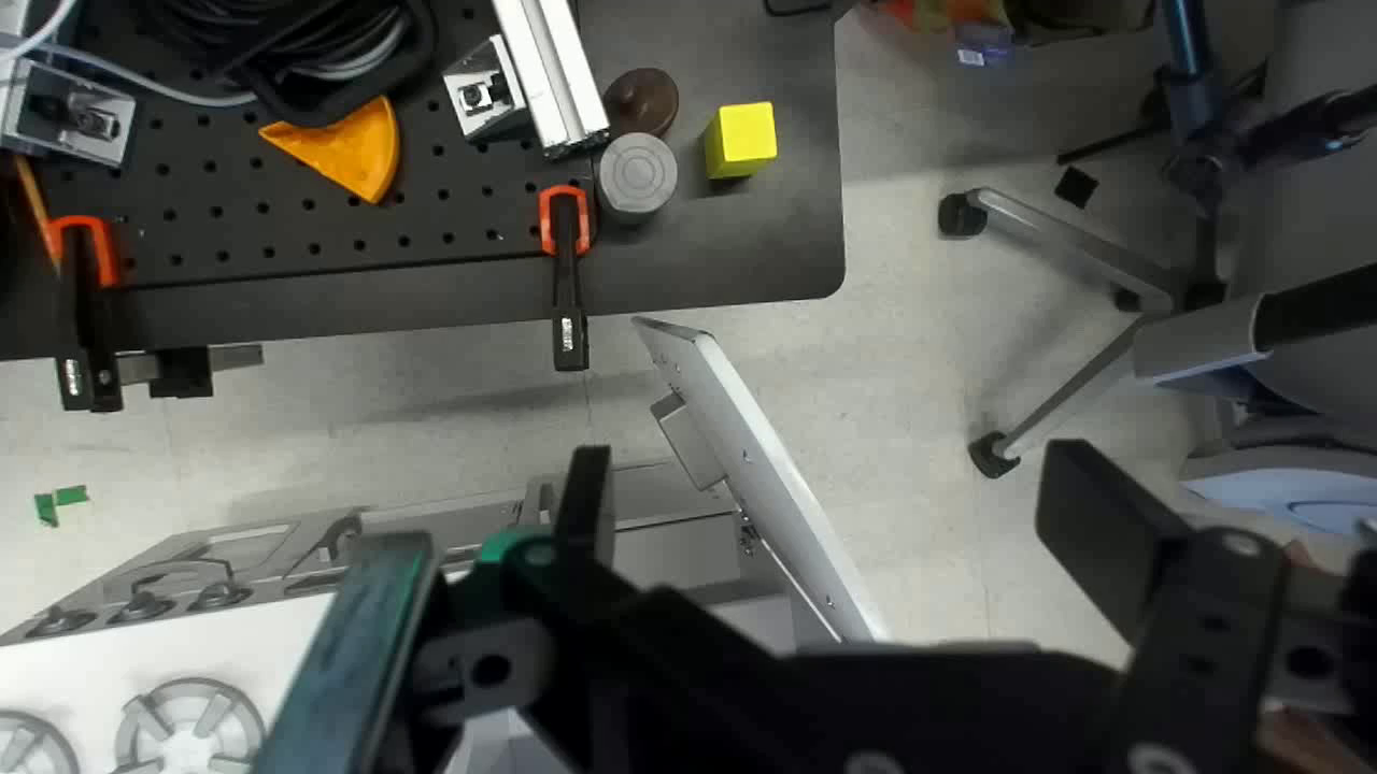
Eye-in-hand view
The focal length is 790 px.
The grey cylinder is approximately 43 mm in width.
The distance of the yellow block seen at column 741, row 139 from the grey cylinder seen at column 637, row 176 is about 62 mm.
